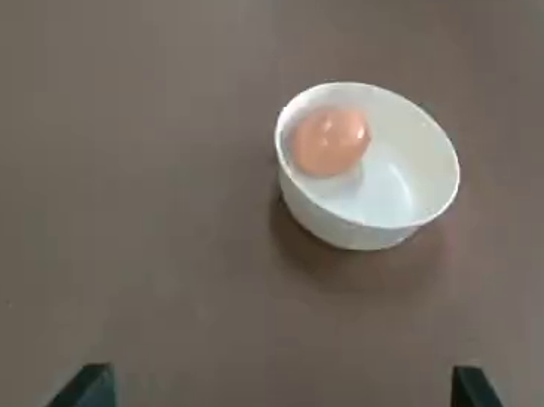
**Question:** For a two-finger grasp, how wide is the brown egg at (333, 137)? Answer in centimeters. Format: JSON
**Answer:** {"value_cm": 5.0}

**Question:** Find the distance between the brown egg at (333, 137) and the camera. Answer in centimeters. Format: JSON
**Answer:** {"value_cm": 37.4}

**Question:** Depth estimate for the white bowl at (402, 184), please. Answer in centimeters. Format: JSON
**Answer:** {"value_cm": 39.9}

